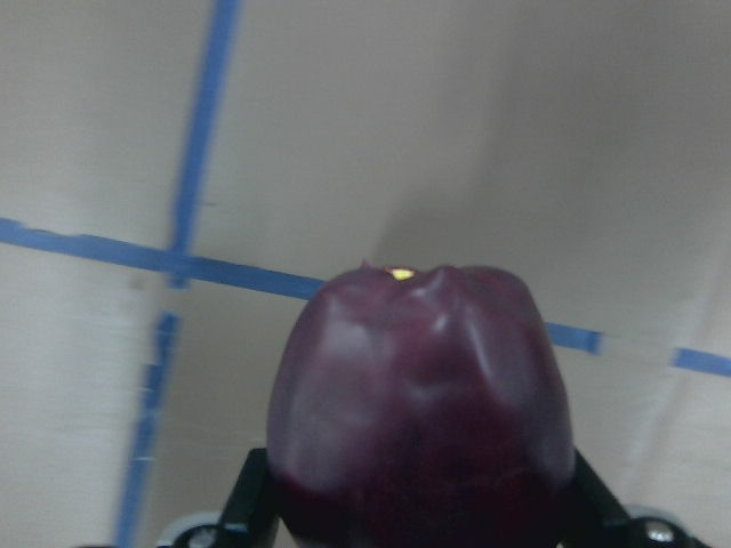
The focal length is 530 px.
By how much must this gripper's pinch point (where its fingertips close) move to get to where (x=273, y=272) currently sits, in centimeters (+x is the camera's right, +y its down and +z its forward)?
(-5.3, -5.9, 6.8)

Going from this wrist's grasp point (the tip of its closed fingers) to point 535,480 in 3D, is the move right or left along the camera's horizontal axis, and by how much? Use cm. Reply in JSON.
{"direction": "right", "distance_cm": 3.0}

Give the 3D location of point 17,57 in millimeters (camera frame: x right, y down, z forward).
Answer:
(-135, -84, 202)

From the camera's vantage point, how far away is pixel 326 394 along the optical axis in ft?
0.456

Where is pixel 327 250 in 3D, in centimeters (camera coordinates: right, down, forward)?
(-1.8, -1.1, 22.9)

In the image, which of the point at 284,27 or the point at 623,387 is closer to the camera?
the point at 284,27

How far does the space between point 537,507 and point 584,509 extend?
0.015 m

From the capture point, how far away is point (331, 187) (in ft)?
0.733

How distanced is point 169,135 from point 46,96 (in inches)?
1.89

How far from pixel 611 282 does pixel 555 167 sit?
6.1 cm

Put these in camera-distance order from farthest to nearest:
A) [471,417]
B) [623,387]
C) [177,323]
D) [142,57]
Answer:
1. [623,387]
2. [177,323]
3. [142,57]
4. [471,417]

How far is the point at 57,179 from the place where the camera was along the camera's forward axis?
212 mm

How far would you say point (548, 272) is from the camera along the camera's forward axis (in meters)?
0.240

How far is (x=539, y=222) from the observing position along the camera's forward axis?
0.235 meters

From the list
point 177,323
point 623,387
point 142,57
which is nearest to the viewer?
point 142,57

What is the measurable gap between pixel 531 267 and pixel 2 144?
0.225 metres

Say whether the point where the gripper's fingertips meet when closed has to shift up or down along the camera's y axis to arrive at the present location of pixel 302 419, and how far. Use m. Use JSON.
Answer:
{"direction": "up", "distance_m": 0.019}

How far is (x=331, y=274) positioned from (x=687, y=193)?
0.165 meters

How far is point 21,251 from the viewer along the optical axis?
0.216 metres

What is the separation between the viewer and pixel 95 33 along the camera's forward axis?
203mm

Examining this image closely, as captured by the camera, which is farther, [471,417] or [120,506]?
[120,506]

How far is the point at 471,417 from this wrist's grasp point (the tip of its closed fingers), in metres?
0.035

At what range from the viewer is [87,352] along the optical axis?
228 millimetres

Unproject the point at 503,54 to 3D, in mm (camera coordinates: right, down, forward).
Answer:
(56, -92, 219)

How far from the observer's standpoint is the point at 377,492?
0.133 meters

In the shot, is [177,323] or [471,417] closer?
[471,417]

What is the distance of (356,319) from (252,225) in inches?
3.78
